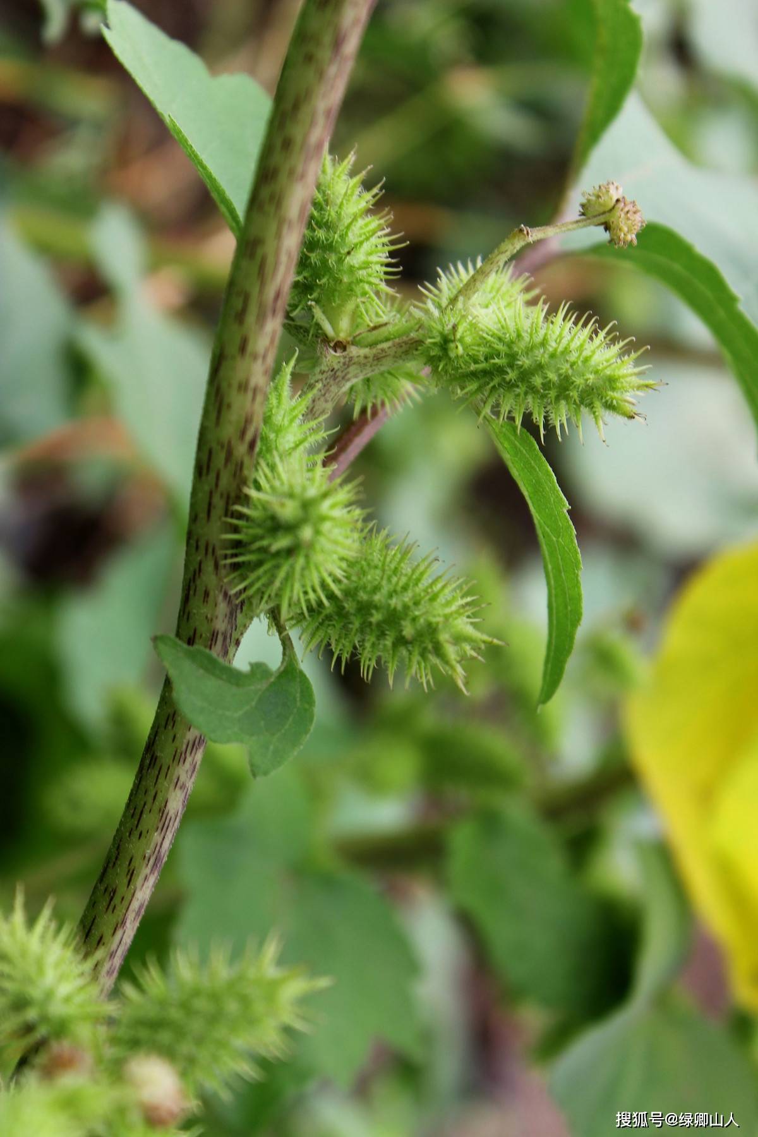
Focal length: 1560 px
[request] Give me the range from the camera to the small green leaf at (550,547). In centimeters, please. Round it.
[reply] approximately 14 cm
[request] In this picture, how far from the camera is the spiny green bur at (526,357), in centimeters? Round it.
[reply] approximately 13 cm
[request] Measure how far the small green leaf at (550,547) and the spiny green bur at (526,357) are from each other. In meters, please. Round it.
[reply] approximately 0.02 m
